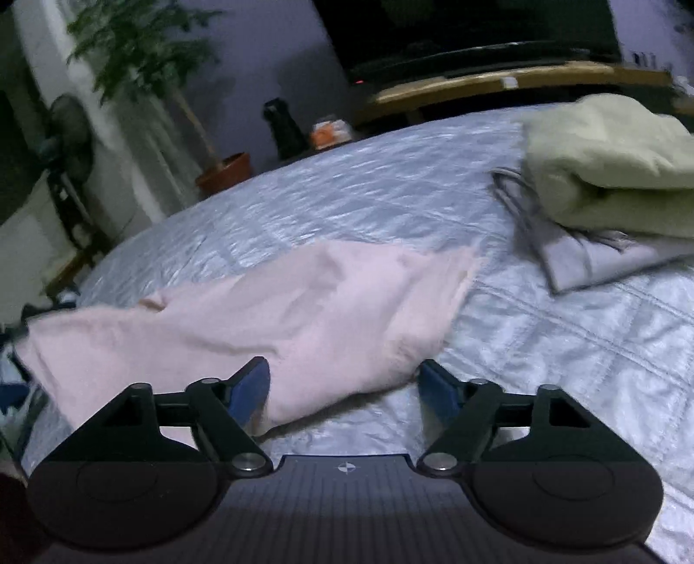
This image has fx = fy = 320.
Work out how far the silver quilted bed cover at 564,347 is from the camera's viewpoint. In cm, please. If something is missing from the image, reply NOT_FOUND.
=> 13.9
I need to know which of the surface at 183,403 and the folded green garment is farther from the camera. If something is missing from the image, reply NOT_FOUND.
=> folded green garment
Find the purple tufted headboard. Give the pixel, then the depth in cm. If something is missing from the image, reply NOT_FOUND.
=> NOT_FOUND
